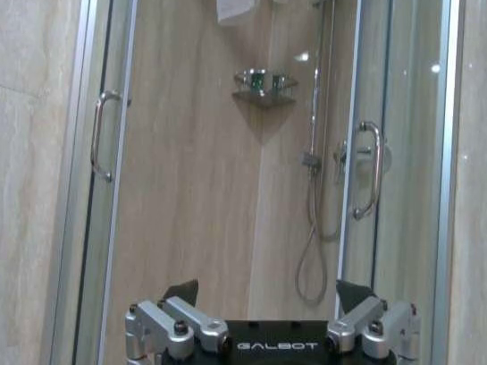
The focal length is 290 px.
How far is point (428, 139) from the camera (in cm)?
87.5
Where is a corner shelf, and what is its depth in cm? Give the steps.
Position in the image: (265, 86)
Endpoints: (236, 83), (291, 93)
Size in the image = √((291 − 236)² + (93 − 83)²) = 56 px
Actual size ≈ 27.4 cm
Depth = focal length × actual size ÷ size in the image = 290 × 27.4 ÷ 56 = 141.9 cm
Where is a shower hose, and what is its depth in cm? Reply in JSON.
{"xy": [313, 232], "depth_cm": 121.5}
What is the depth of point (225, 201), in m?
1.41
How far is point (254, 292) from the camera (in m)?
1.44
